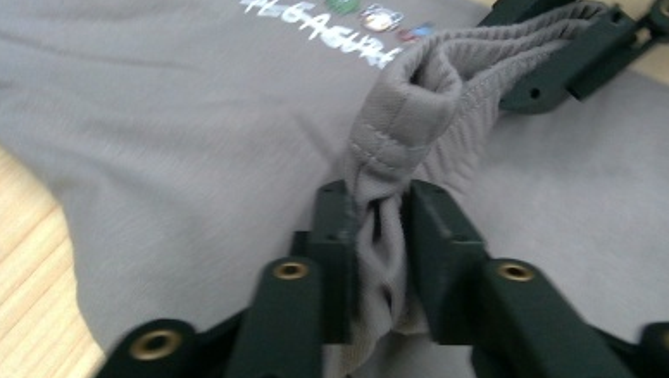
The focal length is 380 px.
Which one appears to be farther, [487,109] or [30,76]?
[30,76]

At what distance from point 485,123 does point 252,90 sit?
0.109m

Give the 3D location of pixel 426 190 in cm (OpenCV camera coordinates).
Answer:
(2.3, 0.0, 9.3)

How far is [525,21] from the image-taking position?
9.9 centimetres

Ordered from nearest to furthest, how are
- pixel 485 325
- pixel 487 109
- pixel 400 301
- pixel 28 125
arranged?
pixel 485 325 < pixel 400 301 < pixel 487 109 < pixel 28 125

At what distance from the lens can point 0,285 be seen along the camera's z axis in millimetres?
145

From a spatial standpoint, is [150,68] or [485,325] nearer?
[485,325]

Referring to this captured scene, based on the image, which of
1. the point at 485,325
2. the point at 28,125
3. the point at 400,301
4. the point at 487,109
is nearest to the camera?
the point at 485,325

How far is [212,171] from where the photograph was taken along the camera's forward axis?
0.514 feet

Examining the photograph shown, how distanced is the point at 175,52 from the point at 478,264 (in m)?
0.184

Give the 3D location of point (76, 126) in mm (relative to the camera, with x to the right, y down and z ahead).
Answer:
(-117, -28, 173)

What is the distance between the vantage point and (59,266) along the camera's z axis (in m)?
0.146

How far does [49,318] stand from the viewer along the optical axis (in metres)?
0.138

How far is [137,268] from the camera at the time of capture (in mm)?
127

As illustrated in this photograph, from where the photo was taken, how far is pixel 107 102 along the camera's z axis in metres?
0.179

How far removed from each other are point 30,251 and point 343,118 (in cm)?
13.7

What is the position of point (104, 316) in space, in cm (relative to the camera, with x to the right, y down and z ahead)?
(-7.4, 4.1, 12.2)

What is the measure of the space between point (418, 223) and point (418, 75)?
0.037 m

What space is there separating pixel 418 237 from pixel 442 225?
0.035ft

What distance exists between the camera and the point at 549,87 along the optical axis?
0.311ft

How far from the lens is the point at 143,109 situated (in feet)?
0.576

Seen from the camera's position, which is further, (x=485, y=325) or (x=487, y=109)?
(x=487, y=109)
